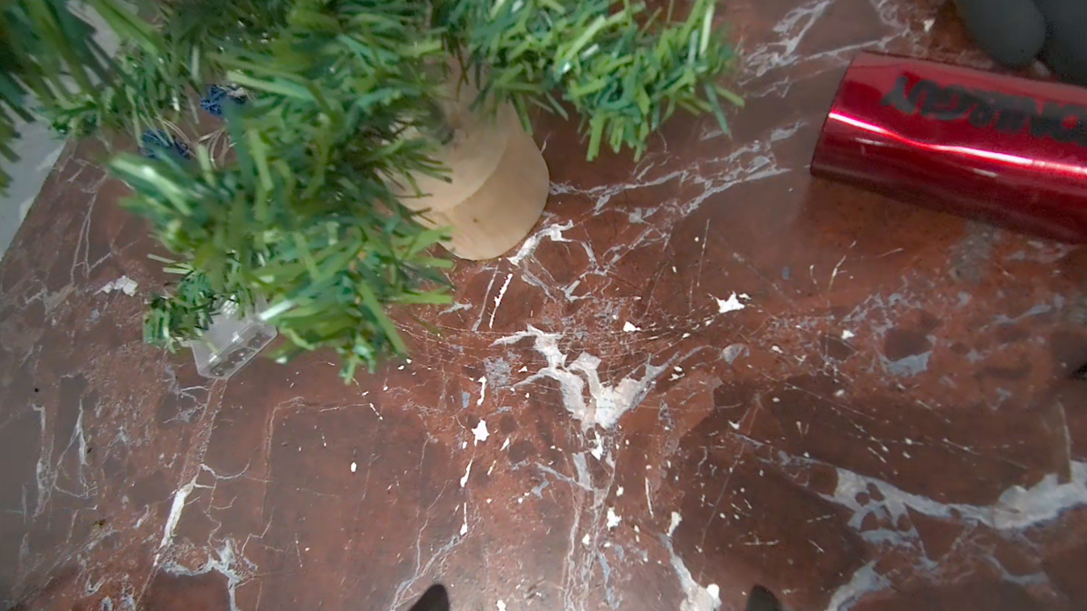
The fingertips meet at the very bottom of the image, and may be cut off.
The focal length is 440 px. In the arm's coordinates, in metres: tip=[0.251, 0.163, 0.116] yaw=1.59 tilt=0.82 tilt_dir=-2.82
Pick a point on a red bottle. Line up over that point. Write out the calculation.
Red bottle: pixel (1048, 159)
Spot straight below the gripper: (668, 554)
Gap right in the picture ≈ 0.146 m
Gap up in the picture ≈ 0.129 m
Picture right, in the arm's axes = (cos(yaw), sin(yaw)) = (cos(1.59), sin(1.59)) = (-0.019, 1.000)
Picture up, in the arm's axes = (-sin(yaw), cos(yaw)) = (-1.000, -0.019)
Move = gap right × picture right + gap up × picture up = 0.146 × (-0.019, 1.000) + 0.129 × (-1.000, -0.019) = (-0.132, 0.144) m
Goal = tip + move = (0.251, 0.163) + (-0.132, 0.144) = (0.119, 0.307) m
Length of the move = √((-0.132)² + 0.144²) = 0.195 m
Already lined up (within 0.02 m)? 0.195 ≥ 0.02, so no
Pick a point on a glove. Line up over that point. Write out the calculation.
Glove: pixel (1074, 26)
Spot straight below the gripper: (668, 554)
Gap right in the picture ≈ 0.180 m
Gap up in the picture ≈ 0.199 m
Picture right, in the arm's axes = (cos(yaw), sin(yaw)) = (cos(1.59), sin(1.59)) = (-0.019, 1.000)
Picture up, in the arm's axes = (-sin(yaw), cos(yaw)) = (-1.000, -0.019)
Move = gap right × picture right + gap up × picture up = 0.180 × (-0.019, 1.000) + 0.199 × (-1.000, -0.019) = (-0.202, 0.176) m
Goal = tip + move = (0.251, 0.163) + (-0.202, 0.176) = (0.049, 0.339) m
Length of the move = √((-0.202)² + 0.176²) = 0.268 m
Already lined up (within 0.02 m)? 0.268 ≥ 0.02, so no
